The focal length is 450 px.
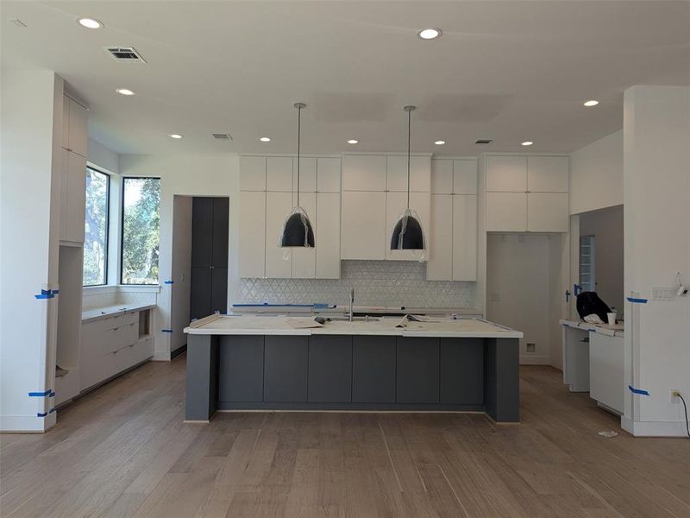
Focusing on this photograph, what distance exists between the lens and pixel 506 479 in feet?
9.86

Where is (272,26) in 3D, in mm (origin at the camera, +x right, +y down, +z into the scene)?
(-491, -1568, 3027)

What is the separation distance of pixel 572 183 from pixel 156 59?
5438 millimetres

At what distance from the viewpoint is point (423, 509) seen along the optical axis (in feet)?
8.59

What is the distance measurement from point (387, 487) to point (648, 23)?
3464 millimetres

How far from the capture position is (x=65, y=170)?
165 inches

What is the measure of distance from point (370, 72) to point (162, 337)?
4.98 meters

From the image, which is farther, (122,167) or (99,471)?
(122,167)

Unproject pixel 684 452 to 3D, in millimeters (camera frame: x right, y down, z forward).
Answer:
(2687, 1533, 3555)

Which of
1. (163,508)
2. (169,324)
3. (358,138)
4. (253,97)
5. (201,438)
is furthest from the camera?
(169,324)

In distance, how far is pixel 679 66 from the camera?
3598 millimetres

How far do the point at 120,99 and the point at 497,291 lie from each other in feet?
18.1

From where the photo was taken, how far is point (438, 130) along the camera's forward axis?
5320 millimetres

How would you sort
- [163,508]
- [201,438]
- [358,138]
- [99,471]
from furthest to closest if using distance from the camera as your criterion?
1. [358,138]
2. [201,438]
3. [99,471]
4. [163,508]

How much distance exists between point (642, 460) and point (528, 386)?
2.11 metres

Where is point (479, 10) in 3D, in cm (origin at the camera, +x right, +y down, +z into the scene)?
(84, -155, 281)

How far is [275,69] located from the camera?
3.70 m

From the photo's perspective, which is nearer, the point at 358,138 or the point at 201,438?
the point at 201,438

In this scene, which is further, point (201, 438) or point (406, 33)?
point (201, 438)

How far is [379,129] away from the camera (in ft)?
17.3

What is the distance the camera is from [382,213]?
6398mm

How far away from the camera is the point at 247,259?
6461 millimetres

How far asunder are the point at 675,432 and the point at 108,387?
19.0ft
